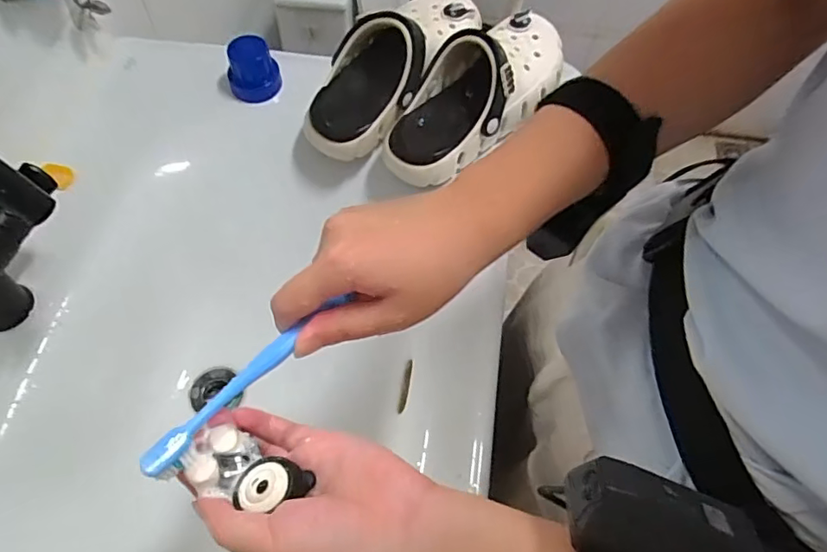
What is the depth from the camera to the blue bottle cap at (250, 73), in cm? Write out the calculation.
Edge pixels: (253, 34), (253, 104)
Real size across the line of sight ≈ 8.1 cm
Size in pixels = 104 − 34 = 70 px
Focal length ≈ 530 px
Distance = focal length × real size / size in pixels = 530 × 8.1 / 70 = 61.3 cm
